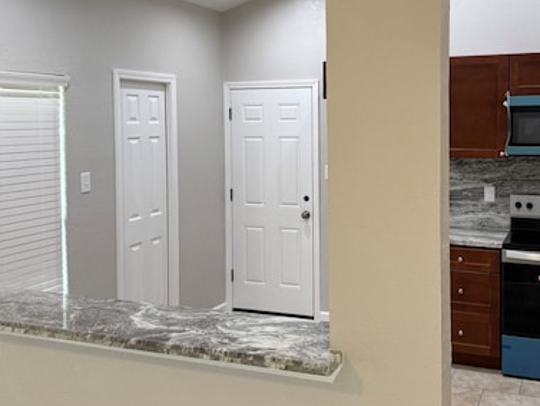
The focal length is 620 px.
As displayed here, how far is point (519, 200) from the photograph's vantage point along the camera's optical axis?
4.39 meters

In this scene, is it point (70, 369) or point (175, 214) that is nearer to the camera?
point (70, 369)

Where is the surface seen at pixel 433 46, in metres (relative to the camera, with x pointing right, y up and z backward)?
(0.40, 0.38, -1.48)

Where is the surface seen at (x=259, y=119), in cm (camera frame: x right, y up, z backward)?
(-8, 72, -535)

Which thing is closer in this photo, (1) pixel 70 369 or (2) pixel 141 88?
(1) pixel 70 369

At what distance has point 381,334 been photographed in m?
1.63

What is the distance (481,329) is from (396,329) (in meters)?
2.87

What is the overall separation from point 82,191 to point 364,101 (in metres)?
2.86

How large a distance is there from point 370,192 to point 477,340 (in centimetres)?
304

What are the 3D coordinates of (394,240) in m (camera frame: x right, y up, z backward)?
(0.32, -0.10, -1.58)

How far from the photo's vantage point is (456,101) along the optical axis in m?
4.26

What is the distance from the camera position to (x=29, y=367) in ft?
7.15

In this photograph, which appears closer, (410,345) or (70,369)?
(410,345)

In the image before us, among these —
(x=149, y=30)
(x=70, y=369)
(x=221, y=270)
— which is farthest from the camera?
(x=221, y=270)

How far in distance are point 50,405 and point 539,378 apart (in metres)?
3.15

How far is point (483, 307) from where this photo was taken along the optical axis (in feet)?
13.7

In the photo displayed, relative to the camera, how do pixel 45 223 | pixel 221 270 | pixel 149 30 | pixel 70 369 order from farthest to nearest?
pixel 221 270, pixel 149 30, pixel 45 223, pixel 70 369

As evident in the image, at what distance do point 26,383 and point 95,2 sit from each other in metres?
2.63

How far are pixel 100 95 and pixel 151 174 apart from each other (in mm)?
789

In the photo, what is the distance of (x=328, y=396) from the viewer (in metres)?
1.71

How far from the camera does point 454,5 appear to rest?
175 inches

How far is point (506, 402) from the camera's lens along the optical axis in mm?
3792

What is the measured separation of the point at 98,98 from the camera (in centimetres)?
412
